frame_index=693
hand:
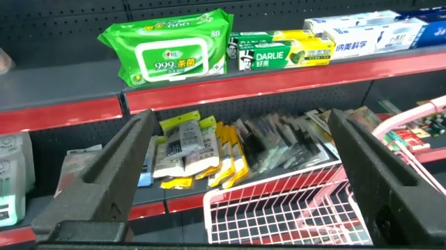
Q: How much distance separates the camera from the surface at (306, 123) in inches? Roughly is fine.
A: 36
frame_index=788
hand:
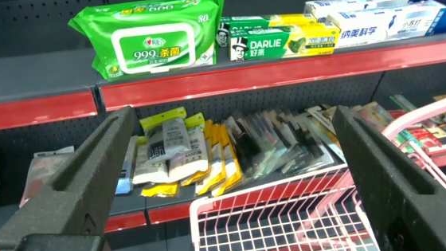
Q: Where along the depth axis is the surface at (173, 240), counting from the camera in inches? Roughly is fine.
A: 41
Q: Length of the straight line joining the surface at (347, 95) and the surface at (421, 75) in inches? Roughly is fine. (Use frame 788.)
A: 12
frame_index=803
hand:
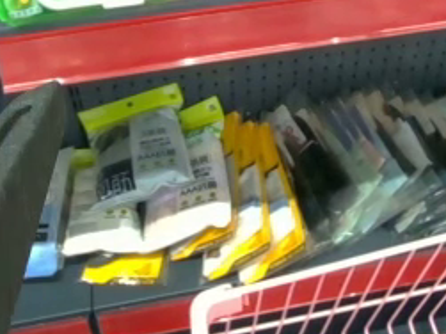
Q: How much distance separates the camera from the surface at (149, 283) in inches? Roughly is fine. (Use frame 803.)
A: 30
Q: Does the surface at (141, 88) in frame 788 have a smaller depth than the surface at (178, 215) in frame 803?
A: yes
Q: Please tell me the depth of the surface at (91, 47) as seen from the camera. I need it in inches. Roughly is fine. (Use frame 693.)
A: 23
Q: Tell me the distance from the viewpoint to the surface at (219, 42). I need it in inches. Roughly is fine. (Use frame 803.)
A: 17
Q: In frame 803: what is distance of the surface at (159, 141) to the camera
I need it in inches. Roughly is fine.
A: 31
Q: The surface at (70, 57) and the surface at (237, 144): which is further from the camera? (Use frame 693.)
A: surface at (237, 144)
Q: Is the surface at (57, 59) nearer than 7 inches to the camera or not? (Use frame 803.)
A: no
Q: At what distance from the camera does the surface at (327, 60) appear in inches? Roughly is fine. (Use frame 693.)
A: 18
